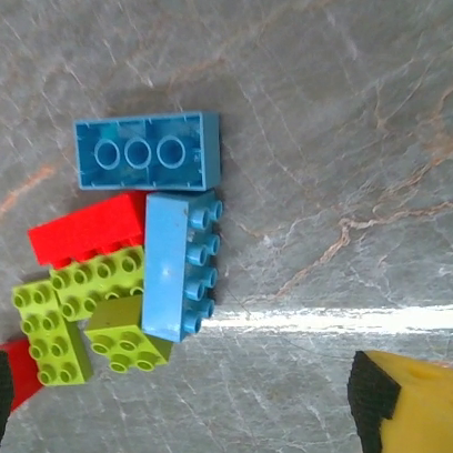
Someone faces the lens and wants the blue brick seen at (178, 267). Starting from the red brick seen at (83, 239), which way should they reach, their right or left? left
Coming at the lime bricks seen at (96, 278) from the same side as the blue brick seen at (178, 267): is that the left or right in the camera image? right
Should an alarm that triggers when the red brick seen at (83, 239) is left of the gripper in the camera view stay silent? no
